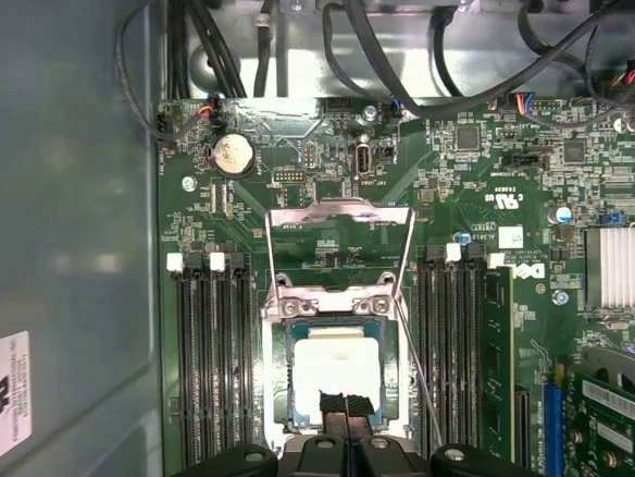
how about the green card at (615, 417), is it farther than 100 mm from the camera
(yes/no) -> Yes.
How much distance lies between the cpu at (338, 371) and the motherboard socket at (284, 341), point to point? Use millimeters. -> 32 mm.
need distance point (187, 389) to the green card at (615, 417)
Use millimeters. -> 199 mm.
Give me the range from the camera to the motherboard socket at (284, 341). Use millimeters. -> 224 mm.
